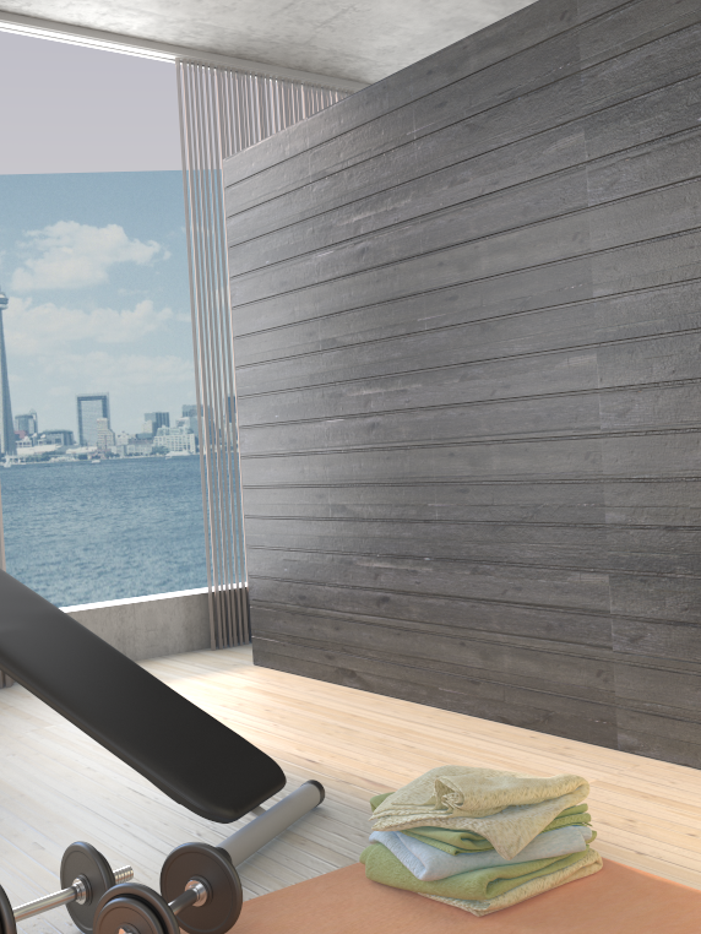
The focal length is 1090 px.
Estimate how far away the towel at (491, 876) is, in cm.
223.3
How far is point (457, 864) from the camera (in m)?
2.22
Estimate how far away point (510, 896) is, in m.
2.22
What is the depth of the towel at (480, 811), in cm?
225.0
